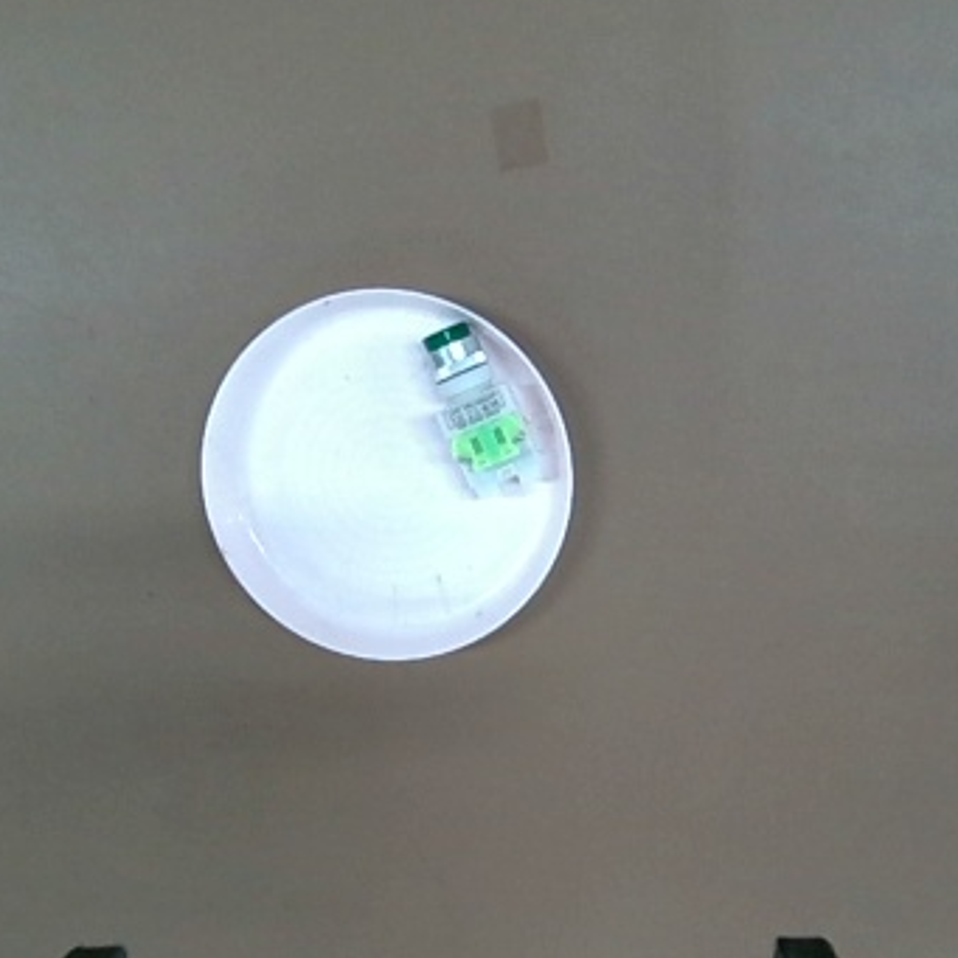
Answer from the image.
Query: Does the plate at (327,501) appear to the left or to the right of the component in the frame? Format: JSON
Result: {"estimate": "left"}
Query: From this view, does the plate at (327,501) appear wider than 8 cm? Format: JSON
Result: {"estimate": true}
